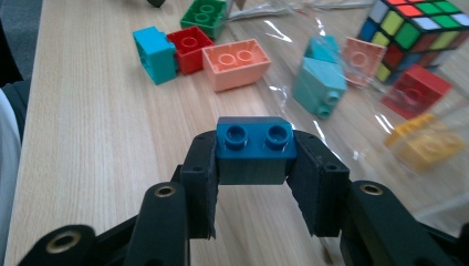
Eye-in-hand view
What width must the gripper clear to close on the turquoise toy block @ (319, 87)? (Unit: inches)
1.4 in.
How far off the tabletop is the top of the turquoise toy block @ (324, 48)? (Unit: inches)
1.2 in.
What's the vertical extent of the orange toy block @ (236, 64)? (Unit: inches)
1.0 in.
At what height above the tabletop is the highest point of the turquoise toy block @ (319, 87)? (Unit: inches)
1.3 in.
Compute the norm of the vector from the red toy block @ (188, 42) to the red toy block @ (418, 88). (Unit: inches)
7.3 in.
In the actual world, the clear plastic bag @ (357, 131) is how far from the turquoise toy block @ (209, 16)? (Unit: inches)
6.5 in.
